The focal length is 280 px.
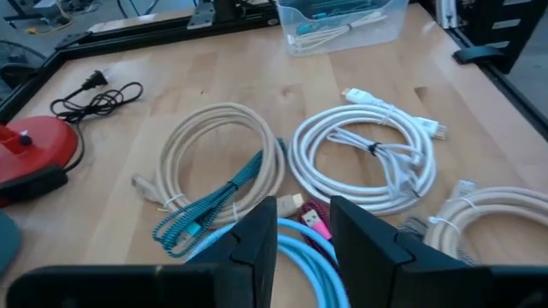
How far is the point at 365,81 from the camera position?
14.98 inches

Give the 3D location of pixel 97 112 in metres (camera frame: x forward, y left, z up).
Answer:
(0.423, 0.275, 0.068)

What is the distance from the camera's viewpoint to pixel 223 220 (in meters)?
0.254

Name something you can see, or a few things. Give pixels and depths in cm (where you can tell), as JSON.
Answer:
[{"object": "teal braided cable", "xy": [214, 205]}, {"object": "beige coil", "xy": [218, 158], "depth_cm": 32.8}, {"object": "white coil", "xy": [368, 158], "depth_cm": 29.3}, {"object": "pink plug", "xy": [314, 224], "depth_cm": 23.5}]

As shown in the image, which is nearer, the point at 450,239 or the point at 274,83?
the point at 450,239

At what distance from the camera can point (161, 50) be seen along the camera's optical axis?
0.542 m

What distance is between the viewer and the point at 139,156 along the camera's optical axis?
0.351 m

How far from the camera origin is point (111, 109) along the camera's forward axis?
42.6 centimetres

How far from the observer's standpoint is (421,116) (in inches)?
12.67

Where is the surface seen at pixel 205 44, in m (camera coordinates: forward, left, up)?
(0.531, 0.135, 0.217)

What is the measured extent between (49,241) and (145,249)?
11.4 centimetres

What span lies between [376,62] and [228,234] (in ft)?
1.321

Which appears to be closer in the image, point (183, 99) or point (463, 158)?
point (463, 158)

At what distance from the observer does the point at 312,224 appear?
0.236m

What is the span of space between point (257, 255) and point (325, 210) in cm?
19.1

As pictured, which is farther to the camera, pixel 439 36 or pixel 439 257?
pixel 439 36

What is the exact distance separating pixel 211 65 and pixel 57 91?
291mm

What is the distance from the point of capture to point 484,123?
0.989 ft
